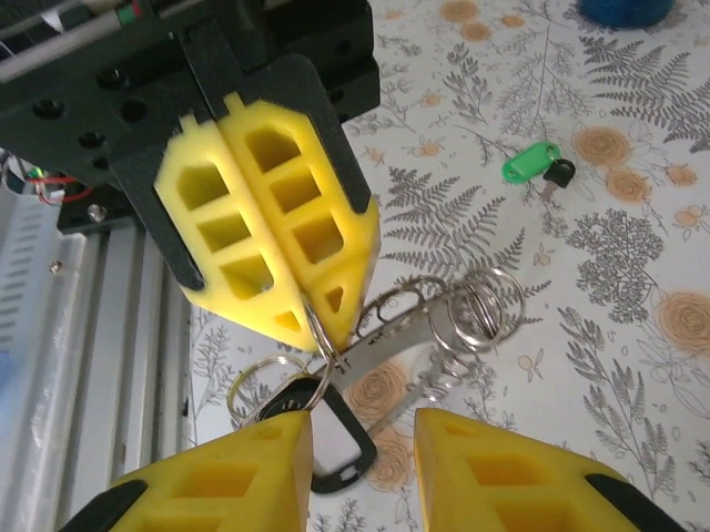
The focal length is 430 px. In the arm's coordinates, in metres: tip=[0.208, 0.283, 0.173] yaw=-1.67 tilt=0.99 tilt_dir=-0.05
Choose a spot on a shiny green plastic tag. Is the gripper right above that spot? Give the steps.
Shiny green plastic tag: pixel (536, 160)
Going straight down, the gripper lands at: (385, 488)
Error right in the image ≈ 0.124 m
Error up in the image ≈ 0.215 m
Image right, in the arm's axes = (cos(yaw), sin(yaw)) = (cos(-1.67), sin(-1.67)) = (-0.099, -0.995)
Image up, in the arm's axes = (-sin(yaw), cos(yaw)) = (0.995, -0.099)
Move = error right × image right + error up × image up = 0.124 × (-0.099, -0.995) + 0.215 × (0.995, -0.099) = (0.202, -0.145) m
Goal = tip + move = (0.208, 0.283) + (0.202, -0.145) = (0.410, 0.138) m
Distance to move = √(0.202² + (-0.145)²) = 0.249 m
Lined up (within 0.02 m)? 0.249 ≥ 0.02, so no
